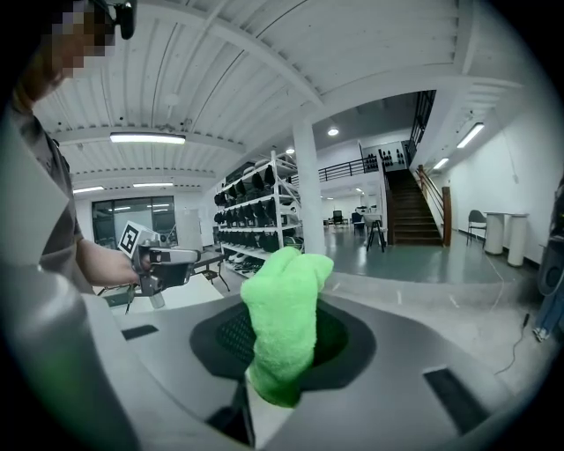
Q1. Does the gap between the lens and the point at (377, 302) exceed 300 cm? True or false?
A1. False.

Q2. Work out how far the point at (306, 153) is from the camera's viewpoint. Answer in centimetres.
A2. 184.0

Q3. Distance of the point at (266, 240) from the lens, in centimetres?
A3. 180.4

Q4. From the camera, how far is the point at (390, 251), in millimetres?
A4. 2307

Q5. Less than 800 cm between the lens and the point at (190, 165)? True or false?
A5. True.

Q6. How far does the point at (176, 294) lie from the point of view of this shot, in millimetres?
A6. 633

